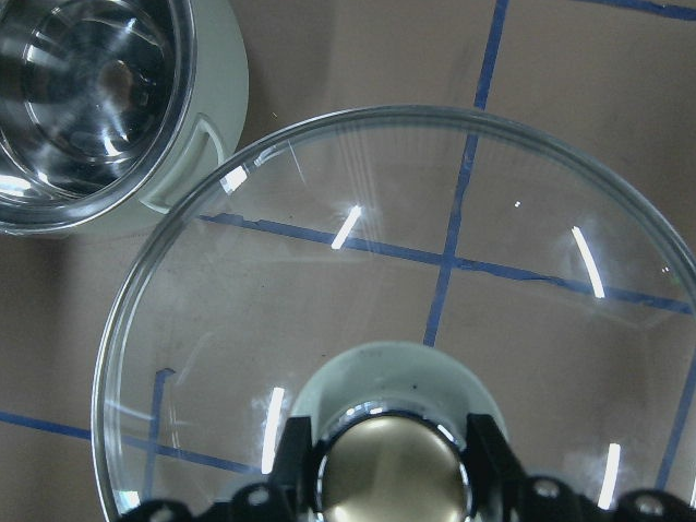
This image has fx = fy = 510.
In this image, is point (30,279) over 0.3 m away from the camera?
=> Yes
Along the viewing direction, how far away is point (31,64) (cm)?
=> 41.5
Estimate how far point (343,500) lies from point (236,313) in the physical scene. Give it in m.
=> 0.301
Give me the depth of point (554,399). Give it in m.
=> 0.459
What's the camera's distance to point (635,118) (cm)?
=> 42.4
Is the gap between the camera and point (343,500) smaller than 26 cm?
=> Yes
